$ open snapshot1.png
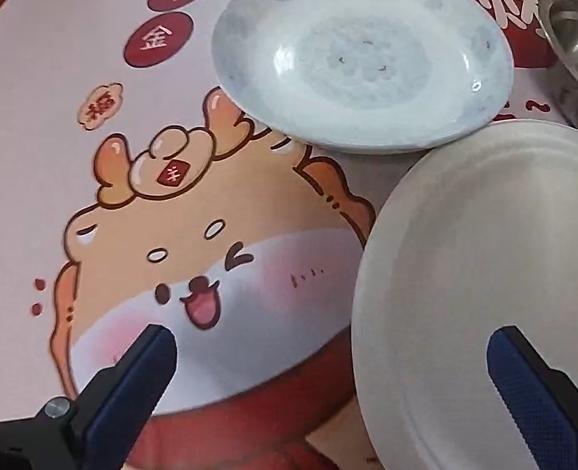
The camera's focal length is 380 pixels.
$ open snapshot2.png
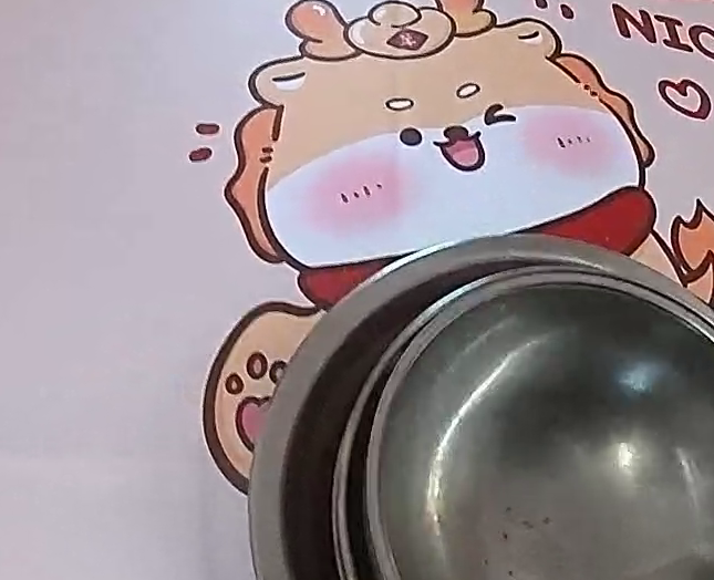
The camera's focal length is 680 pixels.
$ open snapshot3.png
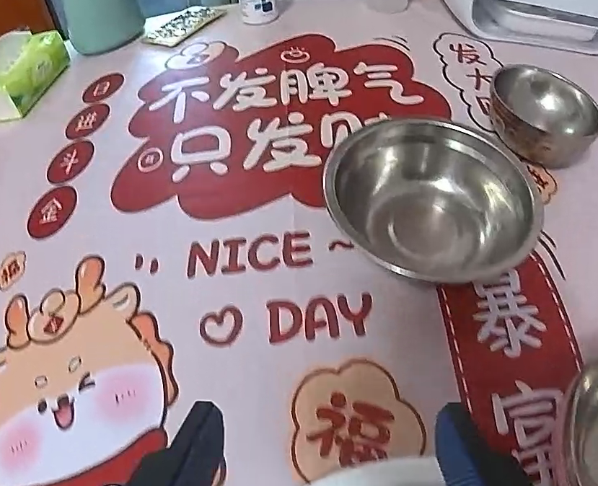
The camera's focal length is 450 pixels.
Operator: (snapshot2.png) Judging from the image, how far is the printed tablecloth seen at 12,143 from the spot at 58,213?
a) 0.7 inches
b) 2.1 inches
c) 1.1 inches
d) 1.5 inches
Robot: b) 2.1 inches
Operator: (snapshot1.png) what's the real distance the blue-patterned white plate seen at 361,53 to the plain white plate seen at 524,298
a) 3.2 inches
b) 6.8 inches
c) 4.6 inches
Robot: b) 6.8 inches
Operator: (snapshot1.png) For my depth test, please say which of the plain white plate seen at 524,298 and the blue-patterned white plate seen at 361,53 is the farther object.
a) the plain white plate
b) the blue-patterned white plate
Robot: b) the blue-patterned white plate
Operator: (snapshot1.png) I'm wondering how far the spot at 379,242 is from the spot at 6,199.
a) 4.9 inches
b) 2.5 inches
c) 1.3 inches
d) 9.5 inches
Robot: d) 9.5 inches
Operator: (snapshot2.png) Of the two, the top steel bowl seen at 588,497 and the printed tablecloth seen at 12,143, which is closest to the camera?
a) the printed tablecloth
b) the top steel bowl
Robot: b) the top steel bowl
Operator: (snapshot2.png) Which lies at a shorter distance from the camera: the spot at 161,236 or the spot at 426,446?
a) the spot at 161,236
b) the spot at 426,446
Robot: b) the spot at 426,446
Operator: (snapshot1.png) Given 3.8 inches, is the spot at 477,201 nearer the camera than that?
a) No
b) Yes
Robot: a) No
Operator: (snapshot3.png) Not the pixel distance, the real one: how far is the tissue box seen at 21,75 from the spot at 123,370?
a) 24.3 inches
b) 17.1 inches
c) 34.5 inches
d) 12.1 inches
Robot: b) 17.1 inches
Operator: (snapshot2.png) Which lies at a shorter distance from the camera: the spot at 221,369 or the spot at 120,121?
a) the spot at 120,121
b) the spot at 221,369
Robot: b) the spot at 221,369
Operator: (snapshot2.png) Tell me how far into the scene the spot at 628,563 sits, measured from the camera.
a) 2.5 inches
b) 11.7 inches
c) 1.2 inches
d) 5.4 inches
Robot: d) 5.4 inches
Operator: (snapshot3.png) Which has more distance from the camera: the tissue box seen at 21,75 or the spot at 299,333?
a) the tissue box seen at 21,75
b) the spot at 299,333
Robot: a) the tissue box seen at 21,75
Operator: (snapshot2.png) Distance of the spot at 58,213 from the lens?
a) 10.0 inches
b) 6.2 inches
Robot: a) 10.0 inches
